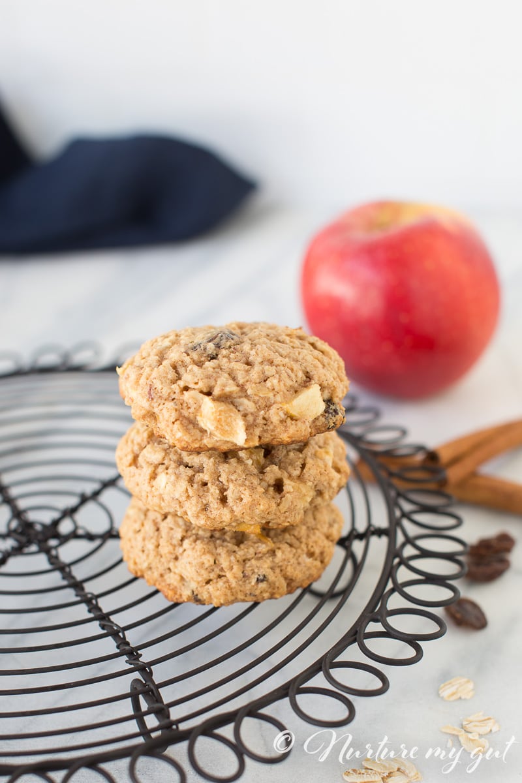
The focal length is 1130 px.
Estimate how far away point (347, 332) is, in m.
0.444
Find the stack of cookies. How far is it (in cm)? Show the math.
Position in the image: (231, 462)
Edge pixels: (218, 605), (246, 323)
Size in the image = √((246 − 218)² + (605 − 323)²) = 283 px
True size ≈ 7.9 cm
Depth = focal length × true size / size in the image = 1130 × 7.9 / 283 = 31.5 cm
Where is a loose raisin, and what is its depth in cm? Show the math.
Position in the image: (492, 545)
Edge pixels: (470, 552), (514, 539)
Size in the image = √((514 − 470)² + (552 − 539)²) = 46 px
True size ≈ 1.5 cm
Depth = focal length × true size / size in the image = 1130 × 1.5 / 46 = 36.8 cm
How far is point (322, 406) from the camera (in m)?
0.308
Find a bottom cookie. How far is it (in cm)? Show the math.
Position in the image: (226, 556)
Edge pixels: (122, 556), (331, 556)
Size in the image = 331 − 122 = 209 px
True size ≈ 6.0 cm
Depth = focal length × true size / size in the image = 1130 × 6.0 / 209 = 32.4 cm
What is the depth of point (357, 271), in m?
0.436
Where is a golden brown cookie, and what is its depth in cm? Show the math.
Position in the image: (231, 480)
Edge pixels: (122, 475), (344, 483)
Size in the image = √((344 − 122)² + (483 − 475)²) = 222 px
True size ≈ 6.2 cm
Depth = focal length × true size / size in the image = 1130 × 6.2 / 222 = 31.6 cm
